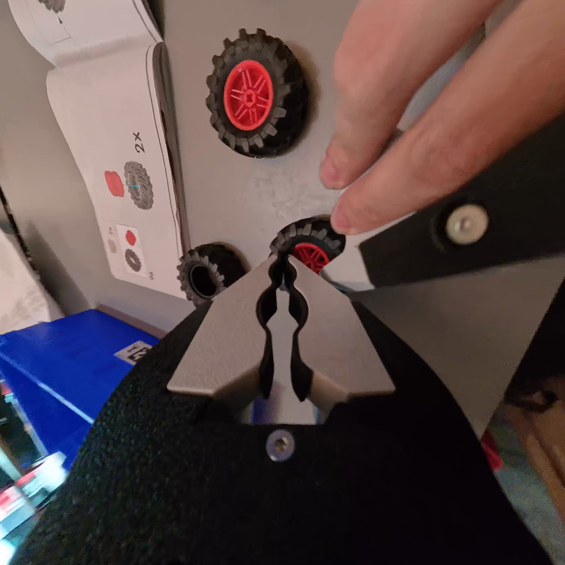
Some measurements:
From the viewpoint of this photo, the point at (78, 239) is 290 millimeters away.
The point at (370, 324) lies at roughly 86 millimeters from the camera.
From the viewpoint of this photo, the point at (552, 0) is 32 millimeters away.
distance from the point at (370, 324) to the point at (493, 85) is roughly 67 millimeters
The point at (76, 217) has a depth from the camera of 276 millimeters.
